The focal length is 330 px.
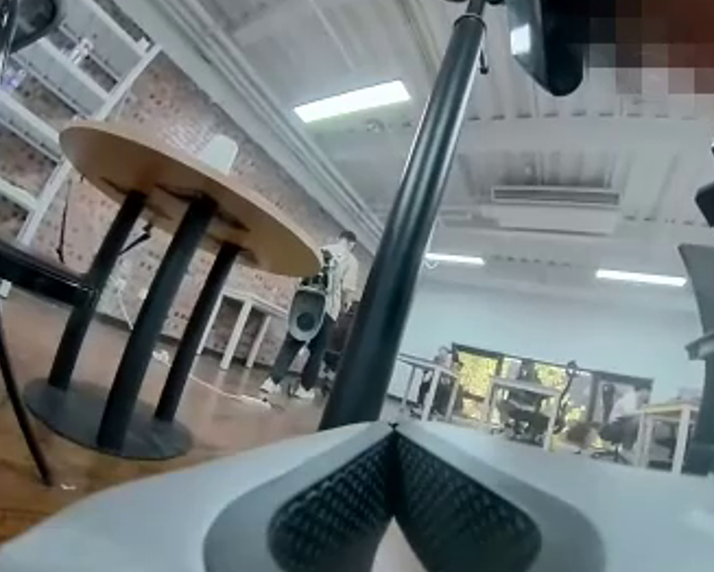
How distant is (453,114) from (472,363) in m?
5.225

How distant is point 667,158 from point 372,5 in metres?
2.995

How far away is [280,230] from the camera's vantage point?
0.840 m

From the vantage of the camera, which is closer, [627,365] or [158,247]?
[158,247]

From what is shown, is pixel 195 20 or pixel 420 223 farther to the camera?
pixel 195 20

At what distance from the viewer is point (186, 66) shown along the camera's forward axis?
256.7 cm

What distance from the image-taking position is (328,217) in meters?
4.677

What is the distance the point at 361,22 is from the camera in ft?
7.305

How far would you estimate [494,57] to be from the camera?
2.134 m

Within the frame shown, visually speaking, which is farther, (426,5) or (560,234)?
(560,234)

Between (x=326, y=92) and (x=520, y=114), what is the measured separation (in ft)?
6.556

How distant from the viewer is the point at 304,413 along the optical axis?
2.262 meters

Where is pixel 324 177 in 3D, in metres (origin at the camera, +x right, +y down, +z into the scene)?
(-0.423, -1.349, 3.993)

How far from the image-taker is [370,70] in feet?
8.869

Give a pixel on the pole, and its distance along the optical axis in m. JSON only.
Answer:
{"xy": [420, 201], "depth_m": 0.335}

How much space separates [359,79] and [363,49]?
379 mm

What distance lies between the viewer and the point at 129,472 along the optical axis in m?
0.701

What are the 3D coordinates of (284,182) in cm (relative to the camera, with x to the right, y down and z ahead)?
(-90.0, -126.4, 390.8)

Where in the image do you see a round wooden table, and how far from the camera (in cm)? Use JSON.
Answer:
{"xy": [169, 180], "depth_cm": 75.3}
